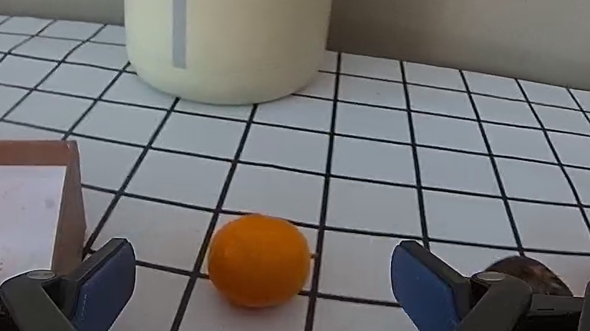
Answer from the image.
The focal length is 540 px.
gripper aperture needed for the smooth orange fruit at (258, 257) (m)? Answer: Edge to edge, the smooth orange fruit at (258, 257) spans 0.037 metres.
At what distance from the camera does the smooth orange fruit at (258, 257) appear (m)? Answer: Relative to the camera, the smooth orange fruit at (258, 257) sits at a depth of 0.182 metres.
